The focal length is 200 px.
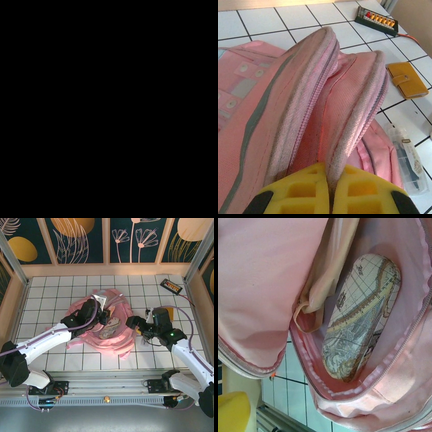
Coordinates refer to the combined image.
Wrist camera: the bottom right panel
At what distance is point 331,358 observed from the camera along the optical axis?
0.818 ft

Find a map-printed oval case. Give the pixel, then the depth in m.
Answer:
(361, 316), 0.213 m

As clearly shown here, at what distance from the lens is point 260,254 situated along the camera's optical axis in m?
0.191

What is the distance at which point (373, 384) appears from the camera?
18.8cm

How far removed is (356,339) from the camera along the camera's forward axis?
219 millimetres

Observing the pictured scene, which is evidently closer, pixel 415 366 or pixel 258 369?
pixel 415 366

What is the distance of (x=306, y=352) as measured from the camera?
31.6cm

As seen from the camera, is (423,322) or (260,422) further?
(260,422)

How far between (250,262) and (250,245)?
15 mm

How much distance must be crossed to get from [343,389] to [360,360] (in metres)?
0.038

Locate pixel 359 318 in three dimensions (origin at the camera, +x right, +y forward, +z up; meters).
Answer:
(0.037, 0.214, 0.007)

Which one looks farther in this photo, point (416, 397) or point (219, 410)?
point (416, 397)

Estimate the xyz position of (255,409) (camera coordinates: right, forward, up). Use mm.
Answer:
(-259, 778, -316)

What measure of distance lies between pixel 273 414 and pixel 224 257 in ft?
1.917

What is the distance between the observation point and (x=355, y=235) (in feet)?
0.824

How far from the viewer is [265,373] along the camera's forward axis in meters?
0.239

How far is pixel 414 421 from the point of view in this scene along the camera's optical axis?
0.547 feet

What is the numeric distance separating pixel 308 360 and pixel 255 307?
0.415ft
